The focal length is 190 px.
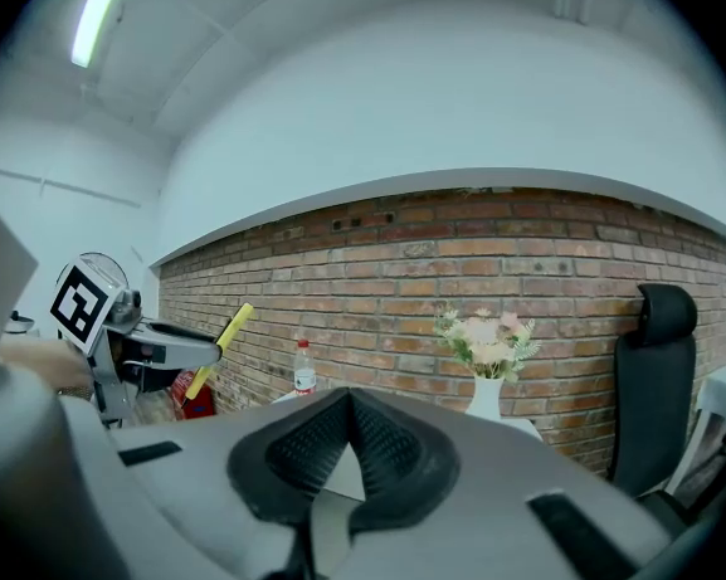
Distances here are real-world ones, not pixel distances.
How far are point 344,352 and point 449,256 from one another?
1.473 ft

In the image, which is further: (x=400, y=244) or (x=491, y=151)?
(x=400, y=244)

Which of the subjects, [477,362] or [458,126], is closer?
[477,362]

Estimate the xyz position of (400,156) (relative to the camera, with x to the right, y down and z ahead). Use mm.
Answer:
(103, -353, 441)

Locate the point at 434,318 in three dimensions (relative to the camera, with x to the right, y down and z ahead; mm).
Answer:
(205, 83, 526)

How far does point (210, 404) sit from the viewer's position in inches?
34.35

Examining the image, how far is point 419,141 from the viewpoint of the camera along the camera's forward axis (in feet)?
1.39

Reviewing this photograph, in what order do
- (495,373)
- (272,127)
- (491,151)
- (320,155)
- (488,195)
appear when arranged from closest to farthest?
(495,373) < (491,151) < (488,195) < (320,155) < (272,127)

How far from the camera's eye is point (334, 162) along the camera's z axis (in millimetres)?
510

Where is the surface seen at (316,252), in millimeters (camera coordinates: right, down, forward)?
(-171, -139, 680)

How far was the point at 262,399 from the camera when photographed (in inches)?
29.29

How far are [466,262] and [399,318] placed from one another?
25.3cm

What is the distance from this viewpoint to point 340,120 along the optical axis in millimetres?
511

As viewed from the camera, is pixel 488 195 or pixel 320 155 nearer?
pixel 488 195

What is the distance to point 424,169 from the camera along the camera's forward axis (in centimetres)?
42.0

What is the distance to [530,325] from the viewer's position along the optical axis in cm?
30.0

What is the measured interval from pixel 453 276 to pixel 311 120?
2.444 feet

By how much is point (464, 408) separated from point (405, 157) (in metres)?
0.71

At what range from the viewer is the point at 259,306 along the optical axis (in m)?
0.77

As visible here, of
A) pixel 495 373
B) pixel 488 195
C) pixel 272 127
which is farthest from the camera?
pixel 272 127

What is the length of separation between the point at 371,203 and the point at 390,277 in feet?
0.86

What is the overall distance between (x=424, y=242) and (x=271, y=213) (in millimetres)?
552

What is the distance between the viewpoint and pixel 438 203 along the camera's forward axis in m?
0.54
